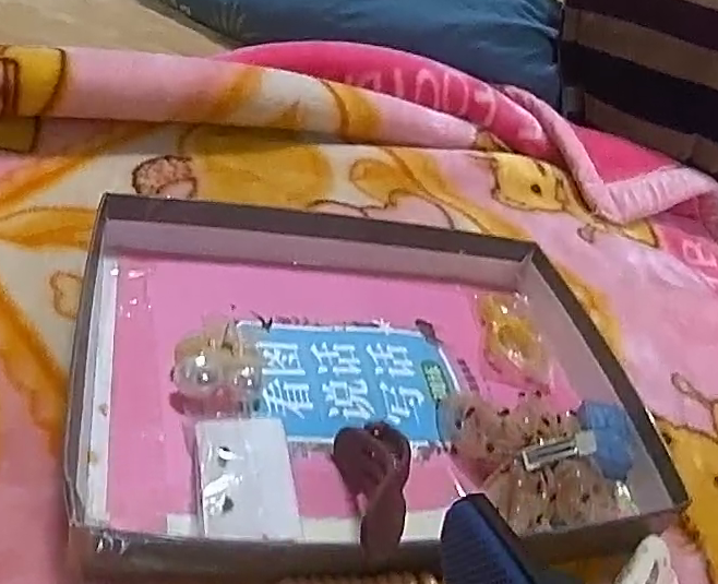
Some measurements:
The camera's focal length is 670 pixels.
Out of the white earring card located at (244, 473) and point (81, 539), the one further from the camera is the white earring card located at (244, 473).
Comparing point (340, 489) with point (13, 490), the nearer to the camera is point (13, 490).
The range from the camera to the beaded ornament located at (218, 362) is 0.31m.
Comparing point (509, 557) and point (473, 62), the smaller distance from the camera belongs to point (509, 557).
The 3D distance between the beaded ornament located at (218, 362) and the white earring card located at (244, 473) comes to 0.06m.
From the viewpoint of this photo, point (497, 150) is 0.67m away.
From the viewpoint of this photo, point (694, 513) is 0.36m away.
A straight line from point (694, 513) to point (509, 557) would be 0.34m long.
